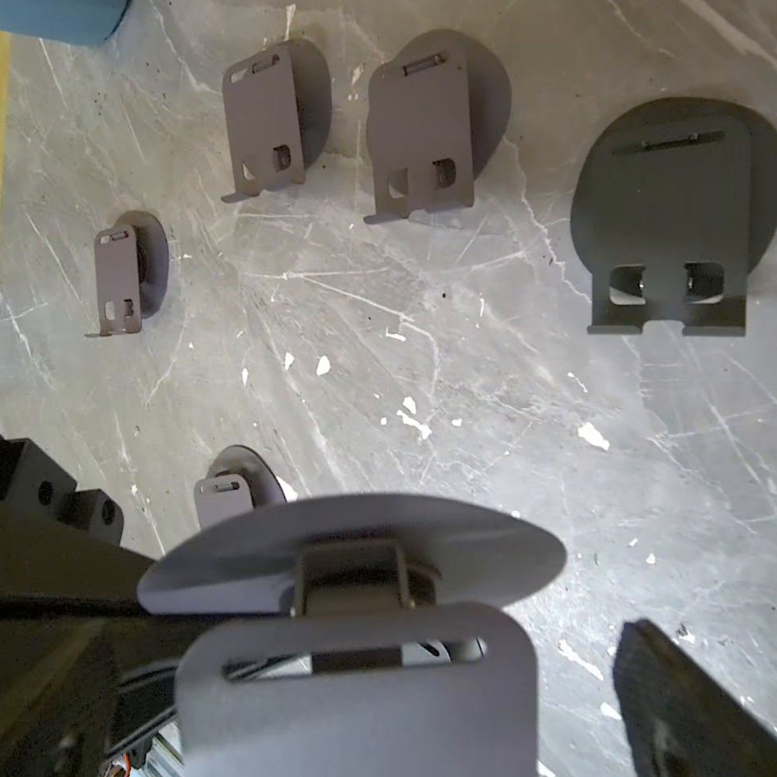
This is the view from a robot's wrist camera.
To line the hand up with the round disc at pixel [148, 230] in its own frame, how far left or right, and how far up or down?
Left 6.8 inches; down 1.3 inches

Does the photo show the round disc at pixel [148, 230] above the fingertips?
Yes

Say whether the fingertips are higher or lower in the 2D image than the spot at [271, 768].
Higher

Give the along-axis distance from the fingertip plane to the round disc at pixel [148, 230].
14.5 inches

